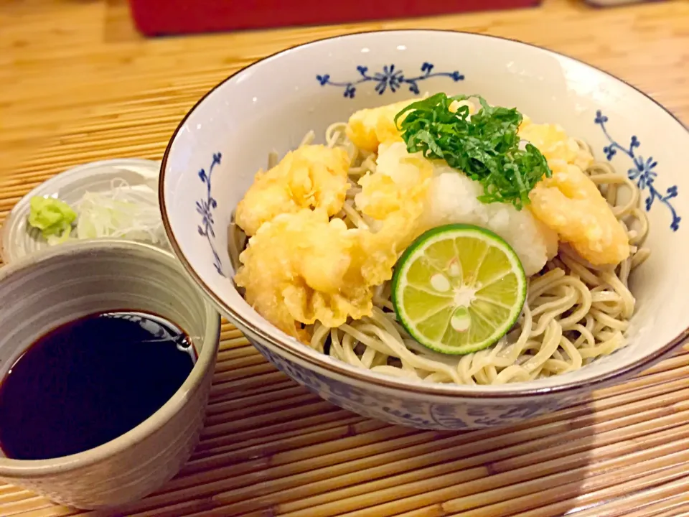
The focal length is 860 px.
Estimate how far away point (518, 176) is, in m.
0.249
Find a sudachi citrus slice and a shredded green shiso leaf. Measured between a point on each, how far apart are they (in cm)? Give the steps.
Sudachi citrus slice: pixel (458, 289), depth: about 24.8 cm
Shredded green shiso leaf: pixel (475, 145), depth: about 25.5 cm
Gap across the image: about 4.3 cm
Depth gap = 25.5 - 24.8 = 0.7 cm
Distance = sqrt(gap across the image^2 + depth gap^2) = sqrt(4.3^2 + 0.7^2) = 4.4 cm
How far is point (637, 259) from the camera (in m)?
0.280
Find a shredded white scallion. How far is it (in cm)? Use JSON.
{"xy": [120, 214], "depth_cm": 33.5}
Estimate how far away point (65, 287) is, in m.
0.265
